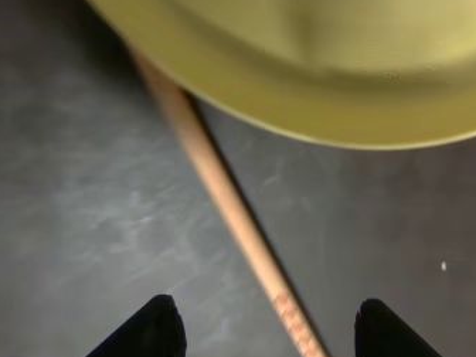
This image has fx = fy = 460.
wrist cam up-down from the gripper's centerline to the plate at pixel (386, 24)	up 4.8 cm
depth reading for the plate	13.5 cm
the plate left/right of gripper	right
